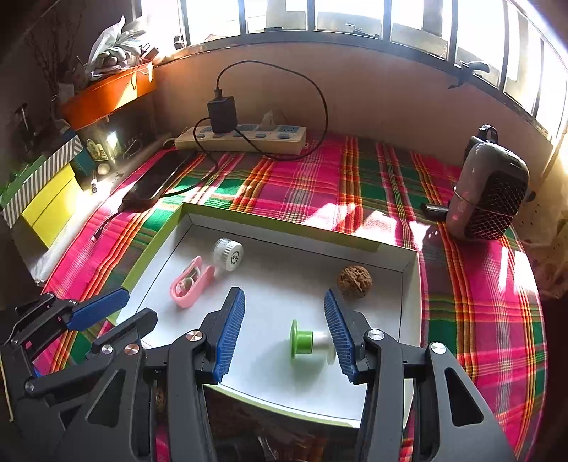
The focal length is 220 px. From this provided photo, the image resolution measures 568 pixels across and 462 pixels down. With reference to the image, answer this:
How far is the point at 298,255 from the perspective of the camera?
20.9 cm

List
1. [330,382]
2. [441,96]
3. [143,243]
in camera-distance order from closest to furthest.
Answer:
[330,382], [143,243], [441,96]

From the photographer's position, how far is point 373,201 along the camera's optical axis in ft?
0.866

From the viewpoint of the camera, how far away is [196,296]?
0.178 meters

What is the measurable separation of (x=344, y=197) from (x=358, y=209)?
29 mm

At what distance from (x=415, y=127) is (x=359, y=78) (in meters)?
0.150

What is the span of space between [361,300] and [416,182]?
0.241m

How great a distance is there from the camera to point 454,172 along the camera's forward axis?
331 millimetres

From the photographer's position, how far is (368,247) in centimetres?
18.1

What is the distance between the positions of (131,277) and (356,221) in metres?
0.239

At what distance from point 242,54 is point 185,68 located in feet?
0.480

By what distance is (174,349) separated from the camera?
0.216 feet

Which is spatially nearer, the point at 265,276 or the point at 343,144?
the point at 265,276

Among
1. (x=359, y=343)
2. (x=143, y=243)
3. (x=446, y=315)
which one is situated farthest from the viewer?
(x=143, y=243)

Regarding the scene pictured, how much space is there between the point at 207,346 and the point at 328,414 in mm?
115

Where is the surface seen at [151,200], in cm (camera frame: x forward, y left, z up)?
(26.5, 18.4, 5.2)

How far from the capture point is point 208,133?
0.371m

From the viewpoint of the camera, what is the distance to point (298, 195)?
10.54 inches

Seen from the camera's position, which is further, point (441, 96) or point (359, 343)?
point (441, 96)

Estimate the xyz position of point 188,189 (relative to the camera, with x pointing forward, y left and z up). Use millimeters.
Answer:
(291, 136, 71)

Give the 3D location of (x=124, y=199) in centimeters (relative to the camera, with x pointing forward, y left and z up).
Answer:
(26.9, 24.4, 6.0)

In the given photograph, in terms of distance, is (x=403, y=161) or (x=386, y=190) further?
(x=403, y=161)

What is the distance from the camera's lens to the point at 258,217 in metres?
0.197
